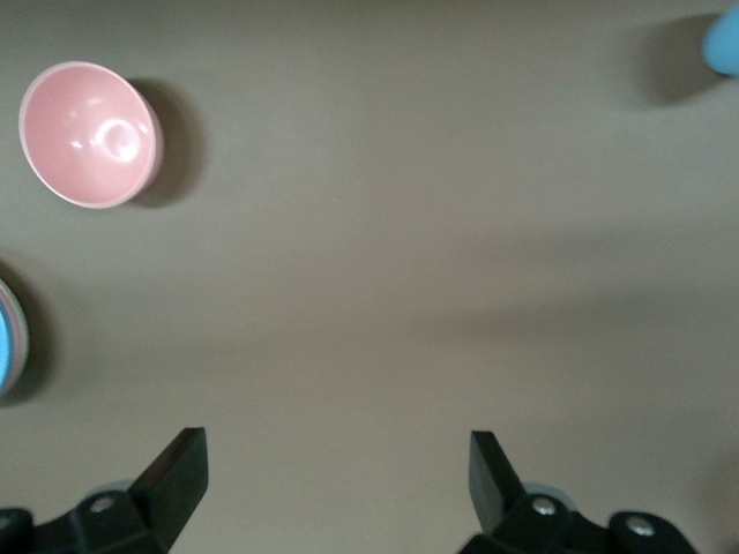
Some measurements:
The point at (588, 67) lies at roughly 43.6 cm from the camera.
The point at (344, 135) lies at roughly 46.4 cm from the camera.
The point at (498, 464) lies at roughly 12.4 cm from the camera.
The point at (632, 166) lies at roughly 45.3 cm from the camera.
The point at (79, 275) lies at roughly 52.0 cm from the camera.
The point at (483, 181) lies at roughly 46.4 cm from the camera.
